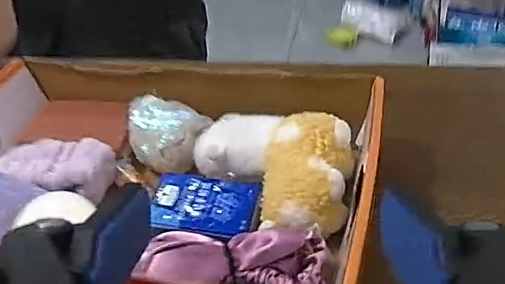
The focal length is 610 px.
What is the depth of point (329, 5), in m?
2.75
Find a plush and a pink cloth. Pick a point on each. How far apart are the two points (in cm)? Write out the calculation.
Plush: pixel (231, 148), depth ≈ 43.5 cm
Pink cloth: pixel (83, 165), depth ≈ 42.5 cm
Gap across the image ≈ 11.0 cm
Depth gap = 43.5 - 42.5 = 1.0 cm
Total distance = √(gap across the image² + depth gap²) = √(11.0² + 1.0²) = 11.0 cm
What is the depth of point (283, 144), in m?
0.42
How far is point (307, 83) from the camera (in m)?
0.47
